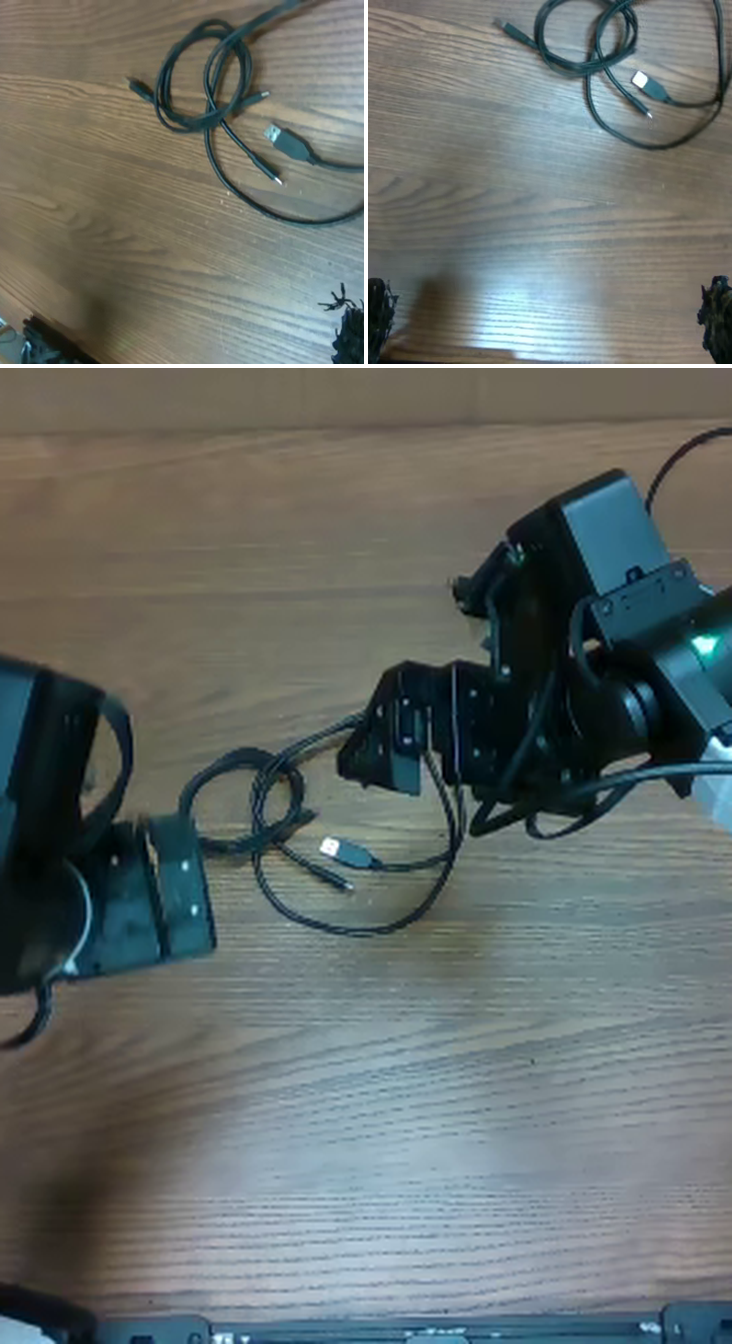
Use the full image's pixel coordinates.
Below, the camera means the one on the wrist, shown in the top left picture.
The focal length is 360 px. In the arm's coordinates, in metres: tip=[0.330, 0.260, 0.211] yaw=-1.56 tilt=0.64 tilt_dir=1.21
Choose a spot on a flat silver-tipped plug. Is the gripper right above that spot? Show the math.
Flat silver-tipped plug: pixel (287, 139)
Where the gripper would land: (333, 193)
Error right in the image ≈ -0.036 m
Error up in the image ≈ 0.039 m
Image right, in the arm's axes = (cos(yaw), sin(yaw)) = (cos(-1.56), sin(-1.56)) = (0.011, -1.000)
Image up, in the arm's axes = (-sin(yaw), cos(yaw)) = (1.000, 0.011)
Move = error right × image right + error up × image up = -0.036 × (0.011, -1.000) + 0.039 × (1.000, 0.011) = (0.039, 0.036) m
Goal = tip + move = (0.330, 0.260) + (0.039, 0.036) = (0.369, 0.296) m
Length of the move = √(0.039² + 0.036²) = 0.053 m
Lined up (within 0.02 m)? 0.053 ≥ 0.02, so no
